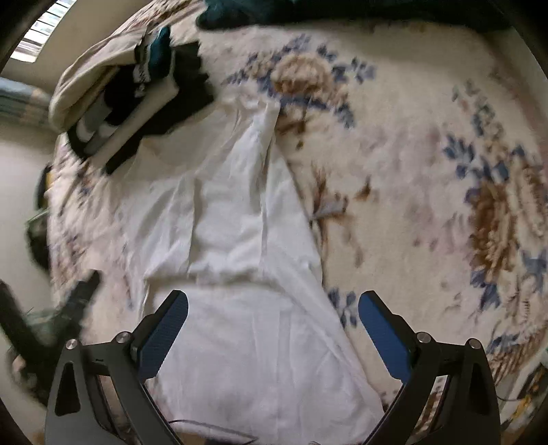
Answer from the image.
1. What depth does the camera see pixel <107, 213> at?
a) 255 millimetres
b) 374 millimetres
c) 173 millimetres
b
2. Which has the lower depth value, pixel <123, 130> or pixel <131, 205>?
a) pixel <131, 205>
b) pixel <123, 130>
b
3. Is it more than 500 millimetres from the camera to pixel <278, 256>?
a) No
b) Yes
a
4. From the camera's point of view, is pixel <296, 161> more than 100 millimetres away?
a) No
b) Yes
b
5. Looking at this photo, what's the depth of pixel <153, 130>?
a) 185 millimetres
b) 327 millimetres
b
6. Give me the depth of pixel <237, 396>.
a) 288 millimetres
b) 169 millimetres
a
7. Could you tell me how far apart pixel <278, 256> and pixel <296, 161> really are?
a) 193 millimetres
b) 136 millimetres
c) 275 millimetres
b
